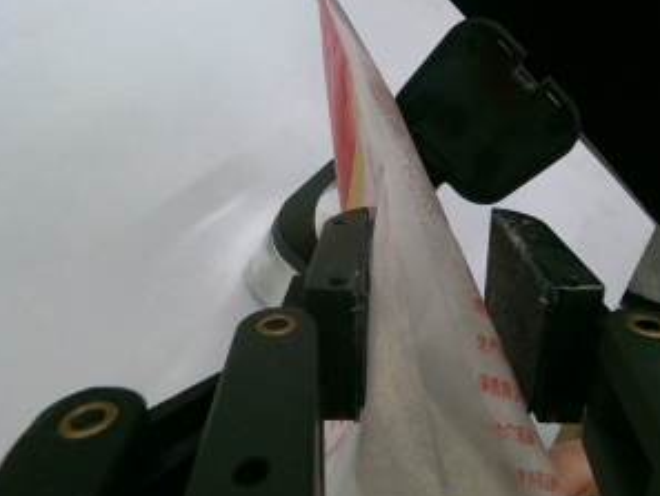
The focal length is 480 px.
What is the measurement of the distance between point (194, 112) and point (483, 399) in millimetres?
279

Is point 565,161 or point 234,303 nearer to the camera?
point 234,303

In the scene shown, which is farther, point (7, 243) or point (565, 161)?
point (565, 161)

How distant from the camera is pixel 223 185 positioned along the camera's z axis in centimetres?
29.8

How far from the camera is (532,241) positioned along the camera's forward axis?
0.089 m

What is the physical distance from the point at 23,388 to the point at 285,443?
8.84 inches

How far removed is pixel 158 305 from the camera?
0.262m

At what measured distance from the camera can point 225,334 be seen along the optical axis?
269mm

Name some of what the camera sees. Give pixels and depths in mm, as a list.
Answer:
- jar (281, 252): 221 mm
- lid (490, 114): 208 mm

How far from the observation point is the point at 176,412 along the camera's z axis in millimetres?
72

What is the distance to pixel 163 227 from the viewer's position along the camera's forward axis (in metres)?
0.277

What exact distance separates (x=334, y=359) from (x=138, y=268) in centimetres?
21.1

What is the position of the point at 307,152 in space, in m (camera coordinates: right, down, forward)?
(-0.014, -0.064, 0.326)

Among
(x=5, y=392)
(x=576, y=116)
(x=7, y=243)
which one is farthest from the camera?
(x=7, y=243)

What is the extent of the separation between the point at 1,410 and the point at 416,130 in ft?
0.745

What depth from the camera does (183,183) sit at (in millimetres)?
290

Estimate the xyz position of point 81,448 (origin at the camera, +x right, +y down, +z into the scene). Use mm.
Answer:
(-28, 23, 58)

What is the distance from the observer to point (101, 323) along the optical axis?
25.1 centimetres
